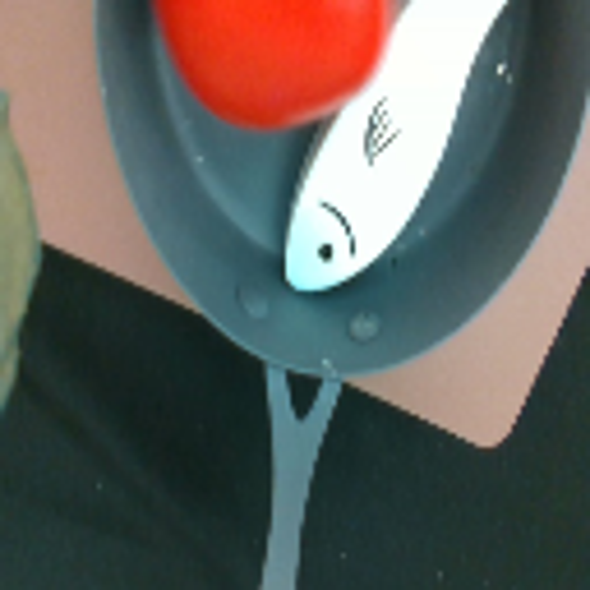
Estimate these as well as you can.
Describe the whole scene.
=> A dark grey-blue frying pan sits partly on a pinkish board over a black surface, with its handle pointing toward the bottom of the photo. A white toy fish lies in the pan, and a shiny, rounded red object is at the top. Part of a greenish object shows at the left edge.
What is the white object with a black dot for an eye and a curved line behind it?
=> It is a toy fish.
What's the camera depth reading for the spot @ 495,380? Round it.
=> Around 21 cm.
How far apart, point to point, are the spot at 306,172 and the spot at 583,241? Round it.
=> Around 10 cm.
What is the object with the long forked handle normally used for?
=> Frying or cooking food
how far away is the spot at 205,149 from the spot @ 495,380
Round it.
=> Around 12 cm.
